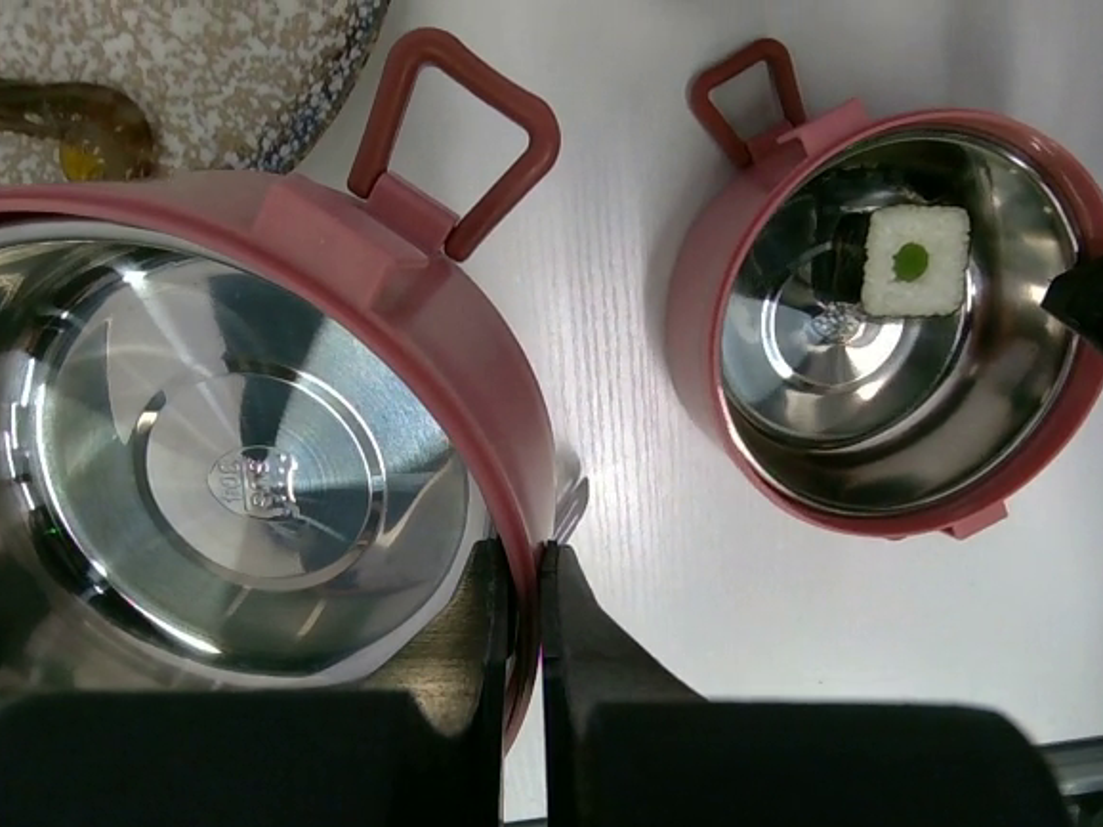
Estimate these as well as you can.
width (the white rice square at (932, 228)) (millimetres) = 39
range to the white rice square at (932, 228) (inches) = 11.1
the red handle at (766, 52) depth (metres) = 0.274
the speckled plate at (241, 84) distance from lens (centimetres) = 26.2
